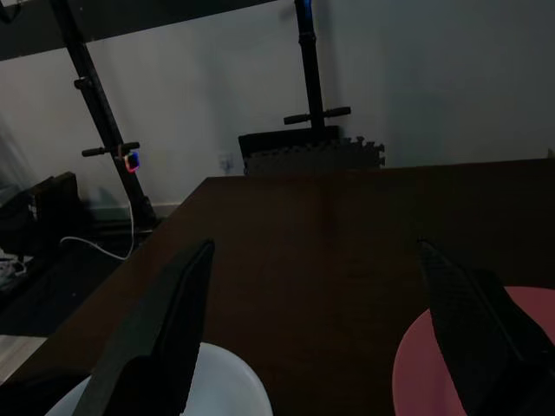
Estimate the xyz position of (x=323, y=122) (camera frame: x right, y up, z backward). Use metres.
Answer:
(0.156, 0.283, -1.248)

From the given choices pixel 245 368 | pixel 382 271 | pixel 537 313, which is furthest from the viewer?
pixel 382 271

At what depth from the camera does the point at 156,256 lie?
439 mm

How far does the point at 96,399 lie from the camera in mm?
62

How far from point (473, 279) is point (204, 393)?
198 millimetres

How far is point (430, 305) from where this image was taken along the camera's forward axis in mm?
102

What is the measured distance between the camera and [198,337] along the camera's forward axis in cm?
9.1

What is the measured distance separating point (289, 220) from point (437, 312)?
0.37m

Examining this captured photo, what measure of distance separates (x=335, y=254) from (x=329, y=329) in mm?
104

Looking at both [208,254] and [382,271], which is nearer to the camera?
[208,254]

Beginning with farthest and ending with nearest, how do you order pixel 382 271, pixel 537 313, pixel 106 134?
pixel 106 134 > pixel 382 271 > pixel 537 313

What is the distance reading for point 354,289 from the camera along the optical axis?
33.2cm

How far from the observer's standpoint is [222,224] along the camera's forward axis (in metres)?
0.49

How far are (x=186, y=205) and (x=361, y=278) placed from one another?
1.013ft

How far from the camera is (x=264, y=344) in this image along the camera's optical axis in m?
0.29

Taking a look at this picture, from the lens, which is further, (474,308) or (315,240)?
(315,240)

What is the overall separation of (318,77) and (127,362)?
1206 mm

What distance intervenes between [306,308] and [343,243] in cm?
10.4

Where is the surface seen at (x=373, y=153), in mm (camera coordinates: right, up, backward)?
(319, 164, -1191)

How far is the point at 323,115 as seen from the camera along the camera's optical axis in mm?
1233

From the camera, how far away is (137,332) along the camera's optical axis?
0.227 feet

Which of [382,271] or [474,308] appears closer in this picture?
[474,308]

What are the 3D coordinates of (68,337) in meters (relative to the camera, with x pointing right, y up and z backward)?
(-0.205, -0.131, -0.341)
